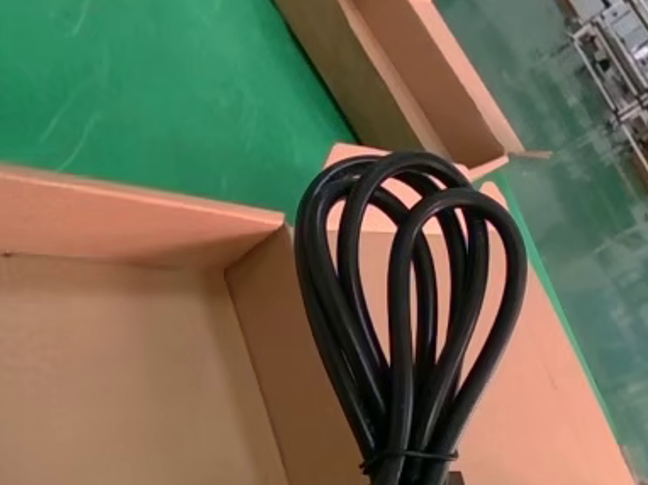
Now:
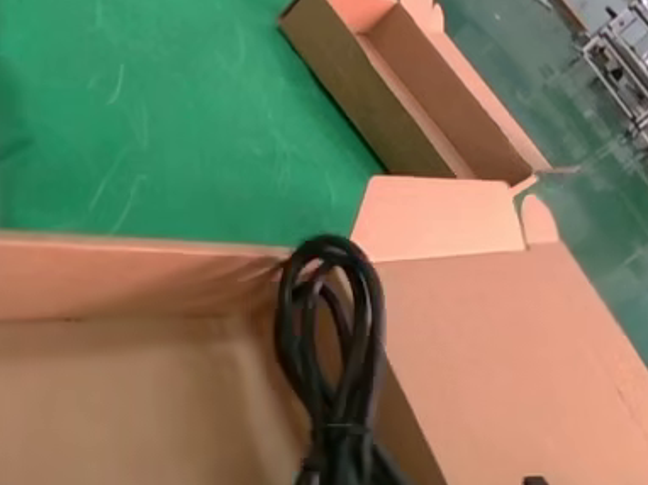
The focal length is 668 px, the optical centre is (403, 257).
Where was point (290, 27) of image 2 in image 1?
out of view
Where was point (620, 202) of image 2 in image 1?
[593, 192]
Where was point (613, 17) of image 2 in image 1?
[606, 7]
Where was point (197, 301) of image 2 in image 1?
[142, 247]
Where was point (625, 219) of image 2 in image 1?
[596, 209]
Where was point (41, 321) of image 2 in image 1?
out of view
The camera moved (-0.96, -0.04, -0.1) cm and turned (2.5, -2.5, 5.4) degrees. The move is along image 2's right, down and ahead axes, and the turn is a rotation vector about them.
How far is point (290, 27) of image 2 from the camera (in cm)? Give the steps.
Match in image 1: out of view, so can't triangulate
Estimated depth ≈ 58.0 cm
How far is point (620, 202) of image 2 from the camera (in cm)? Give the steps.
Match in image 1: (593, 192)
Lens distortion: small
Without the rotation = (593, 192) rotated by (-2.5, 2.5, -5.4) degrees = (618, 201)
Shift in x = 618 − 620 = -2 px, too small to triangulate
Estimated depth ≈ 391.8 cm
